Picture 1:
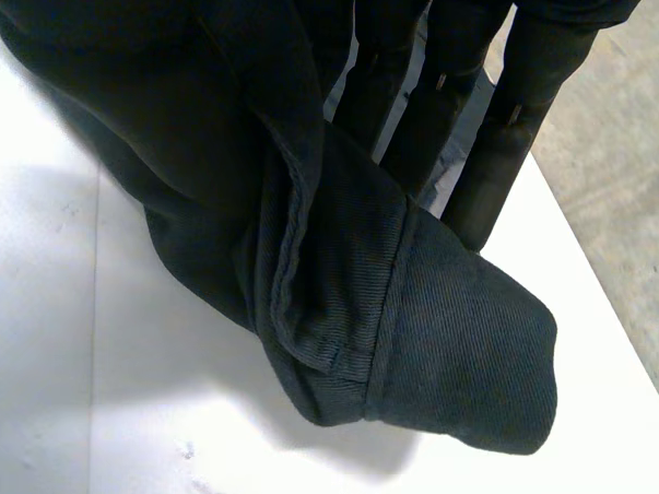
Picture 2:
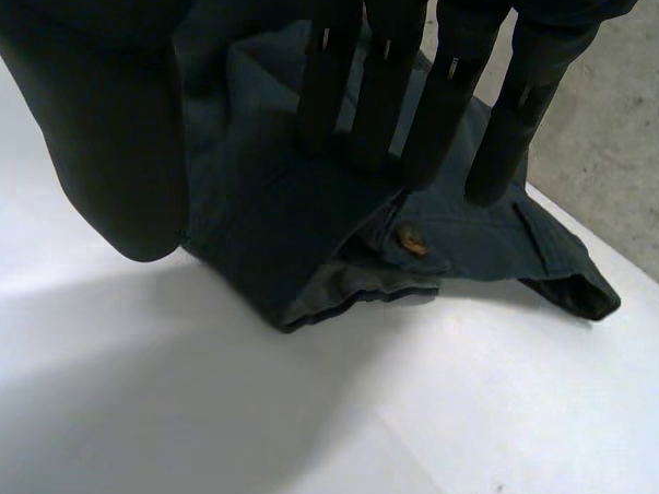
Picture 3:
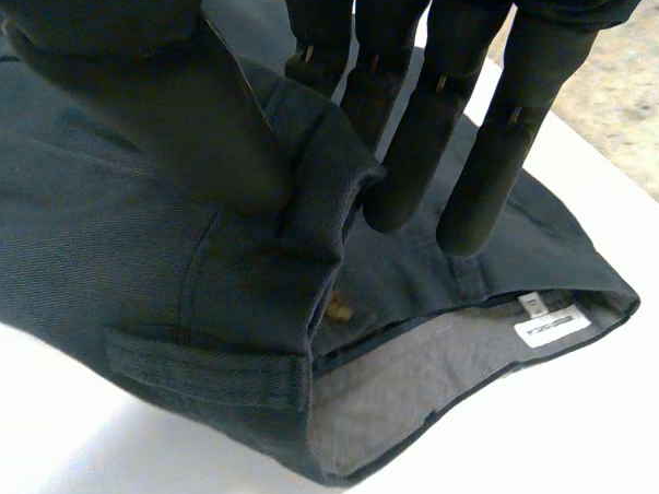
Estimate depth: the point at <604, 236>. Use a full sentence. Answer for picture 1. The estimated depth of the point at <604, 236> from the camera is 51.5 centimetres.
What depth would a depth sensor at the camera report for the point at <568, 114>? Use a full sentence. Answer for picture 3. Seen from the camera, the point at <568, 114> lies at a depth of 63.2 centimetres.
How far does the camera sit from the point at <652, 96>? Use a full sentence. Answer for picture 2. Looking through the camera, the point at <652, 96> is about 50.7 centimetres away.
